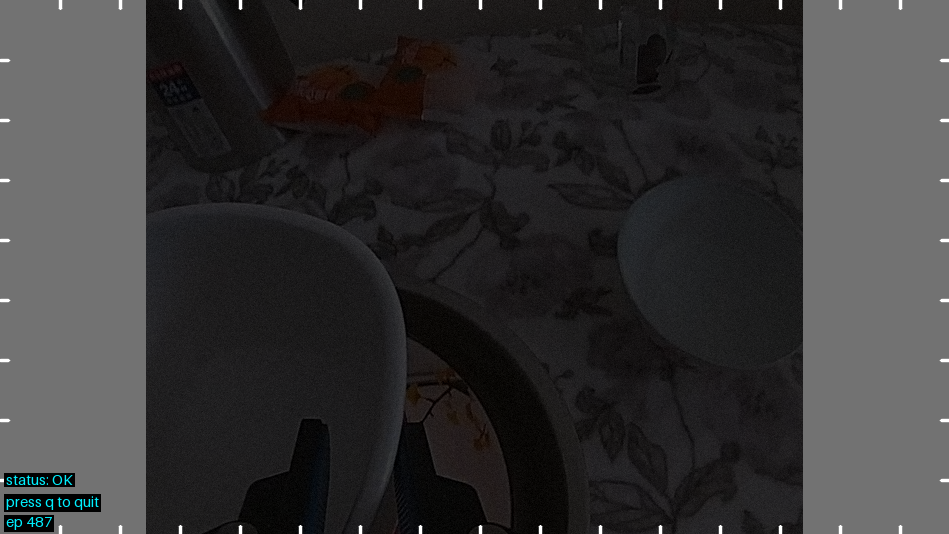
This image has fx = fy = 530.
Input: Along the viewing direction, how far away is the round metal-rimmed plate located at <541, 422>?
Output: 0.202 m
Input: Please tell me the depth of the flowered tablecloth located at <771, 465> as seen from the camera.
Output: 0.232 m
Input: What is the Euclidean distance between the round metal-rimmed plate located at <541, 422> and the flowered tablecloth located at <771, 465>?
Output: 0.143 m
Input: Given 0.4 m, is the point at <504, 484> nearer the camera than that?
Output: yes
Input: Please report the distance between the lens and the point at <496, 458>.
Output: 0.200 m
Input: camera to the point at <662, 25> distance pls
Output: 0.357 m
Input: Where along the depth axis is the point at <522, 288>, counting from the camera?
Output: 0.313 m
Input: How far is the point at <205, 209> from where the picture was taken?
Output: 0.131 m
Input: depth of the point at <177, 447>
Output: 0.142 m
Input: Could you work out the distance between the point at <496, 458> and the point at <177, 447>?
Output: 0.121 m
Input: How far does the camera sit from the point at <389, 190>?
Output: 0.368 m
